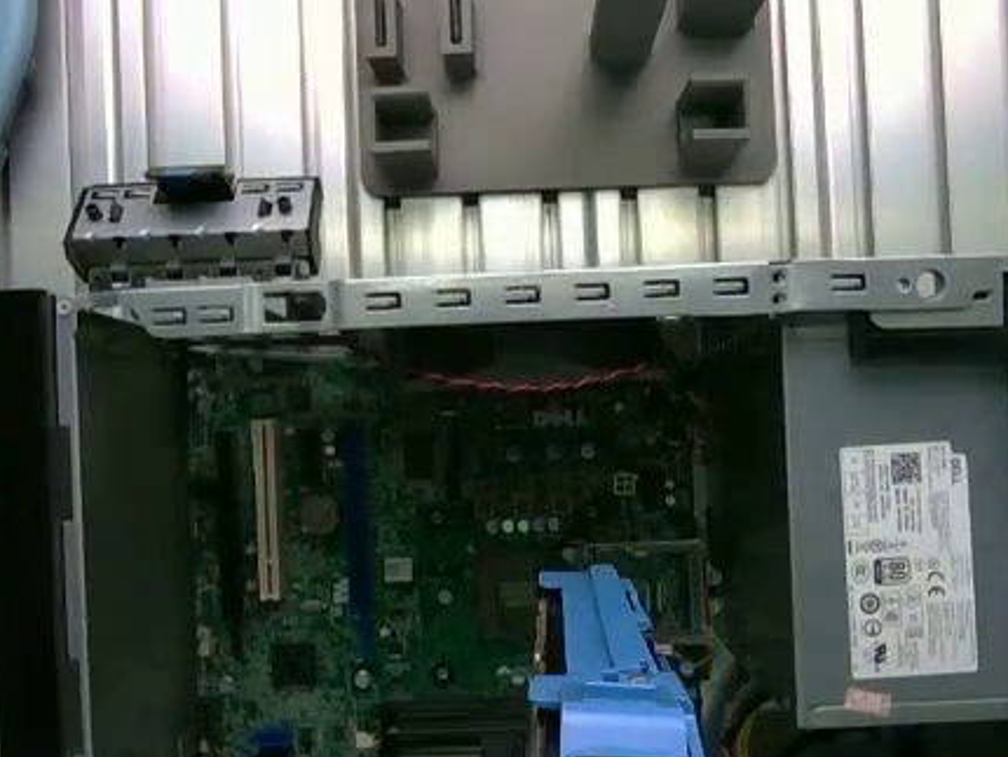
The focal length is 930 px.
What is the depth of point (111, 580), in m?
0.329
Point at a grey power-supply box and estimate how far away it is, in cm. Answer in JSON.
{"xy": [908, 551], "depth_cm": 30.9}
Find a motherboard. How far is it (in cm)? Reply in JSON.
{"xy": [425, 596], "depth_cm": 45.1}
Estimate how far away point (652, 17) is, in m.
0.414
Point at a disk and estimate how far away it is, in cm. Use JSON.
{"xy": [617, 739], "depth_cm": 12.7}
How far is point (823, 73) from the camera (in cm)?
47.2
